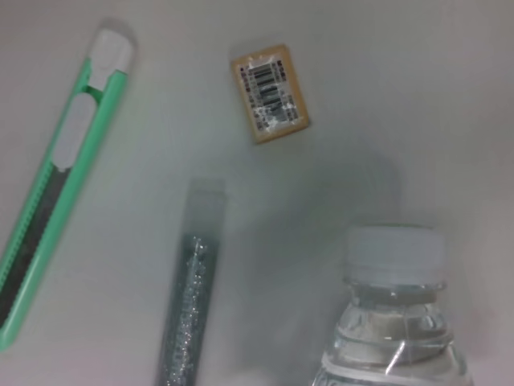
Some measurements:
The width across the cap located at (x=388, y=255) works out to 0.02 meters.
The estimated length of the cap located at (x=388, y=255) is 0.04 meters.
The bottle is at a depth of 0.17 meters.
